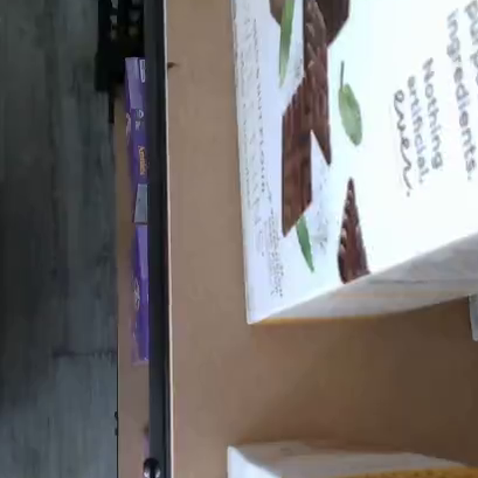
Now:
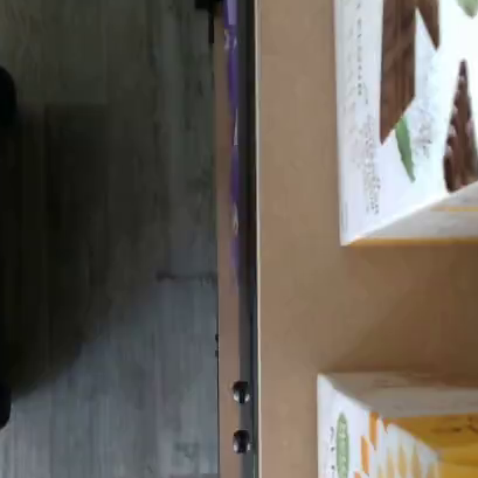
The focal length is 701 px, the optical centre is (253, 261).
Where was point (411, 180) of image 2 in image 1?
[311, 270]
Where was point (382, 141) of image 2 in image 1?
[284, 235]
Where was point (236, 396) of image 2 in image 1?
[147, 473]
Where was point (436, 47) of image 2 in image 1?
[328, 163]
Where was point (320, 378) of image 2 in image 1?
[231, 451]
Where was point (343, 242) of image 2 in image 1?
[250, 321]
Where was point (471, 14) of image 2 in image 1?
[356, 143]
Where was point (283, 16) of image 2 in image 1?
[191, 118]
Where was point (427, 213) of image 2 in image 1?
[325, 298]
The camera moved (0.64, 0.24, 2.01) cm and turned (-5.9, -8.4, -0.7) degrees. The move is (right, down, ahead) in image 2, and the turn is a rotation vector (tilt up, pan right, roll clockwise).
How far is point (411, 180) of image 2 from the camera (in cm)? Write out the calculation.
In image 1: (311, 270)
Lens distortion: small
With the camera's turn undone = (311, 270) rotated by (5.9, 8.4, 0.7) degrees = (417, 198)
Disparity in y = 198 - 180 = 18 px
Pixels from centre = 198 - 261 = -63 px
Depth = (focal length × move down - pixels from centre × move ahead) / disparity = (701 × 0.24 - (-63) × 2.01) / 18 = (168.24 - (-126.63)) / 18 = 294.87 / 18 = 16.4 cm
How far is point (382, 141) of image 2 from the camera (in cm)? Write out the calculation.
In image 1: (284, 235)
Lens distortion: small
With the camera's turn undone = (284, 235) rotated by (5.9, 8.4, 0.7) degrees = (390, 162)
Disparity in y = 162 - 141 = 21 px
Pixels from centre = 162 - 261 = -99 px
Depth = (focal length × move down - pixels from centre × move ahead) / disparity = (701 × 0.24 - (-99) × 2.01) / 21 = (168.24 - (-198.99)) / 21 = 367.23 / 21 = 17.5 cm
